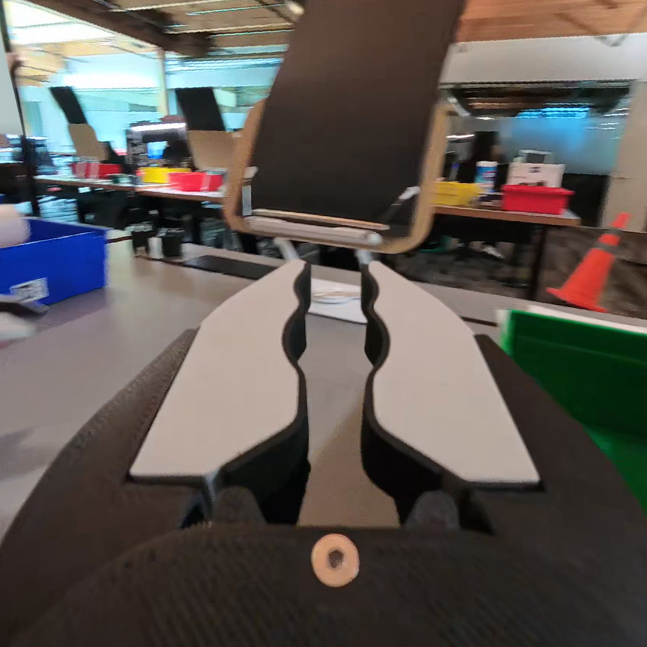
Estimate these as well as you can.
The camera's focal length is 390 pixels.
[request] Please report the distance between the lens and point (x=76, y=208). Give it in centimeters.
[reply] 317.9
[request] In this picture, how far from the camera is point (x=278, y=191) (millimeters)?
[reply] 600
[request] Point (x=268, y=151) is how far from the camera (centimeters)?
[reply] 61.6
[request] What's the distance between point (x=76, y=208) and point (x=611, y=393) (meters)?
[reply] 3.744
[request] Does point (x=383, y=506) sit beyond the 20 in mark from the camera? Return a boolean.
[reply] False
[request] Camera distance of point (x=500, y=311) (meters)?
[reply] 0.684
